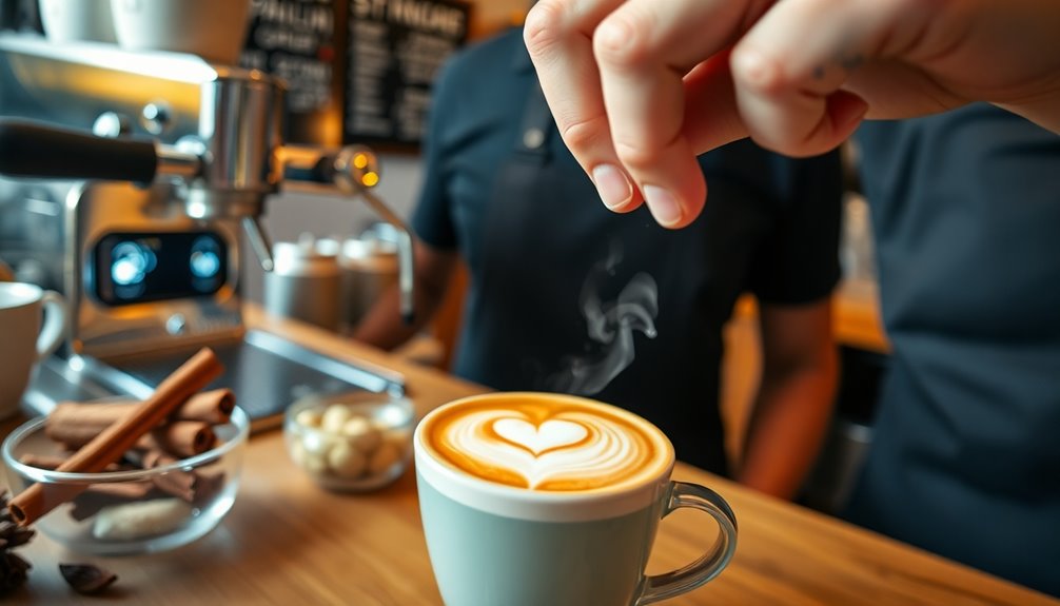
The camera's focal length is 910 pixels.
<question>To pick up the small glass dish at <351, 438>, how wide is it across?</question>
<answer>~5.7 cm</answer>
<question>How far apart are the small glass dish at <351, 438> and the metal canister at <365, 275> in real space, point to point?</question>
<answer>~48.8 cm</answer>
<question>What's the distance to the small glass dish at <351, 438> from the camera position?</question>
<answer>~40.3 cm</answer>
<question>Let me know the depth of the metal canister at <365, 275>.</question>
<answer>~87.7 cm</answer>
